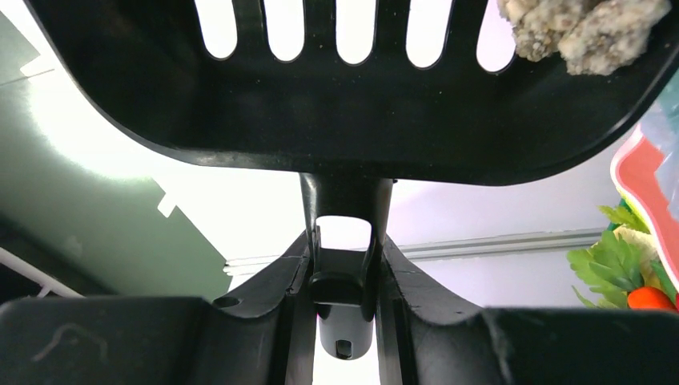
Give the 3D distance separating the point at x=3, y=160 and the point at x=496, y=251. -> The distance from the point at x=3, y=160 to the point at x=496, y=251 is 167.4 cm.
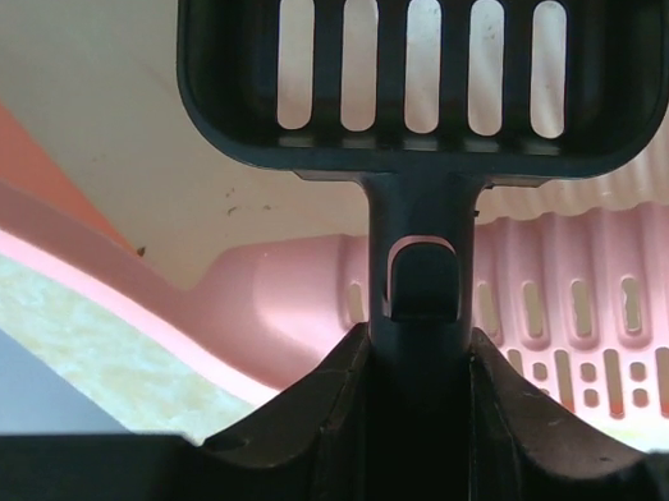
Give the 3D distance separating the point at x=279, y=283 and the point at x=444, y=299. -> The distance from the point at x=279, y=283 to the point at x=444, y=299 is 5.9 cm.
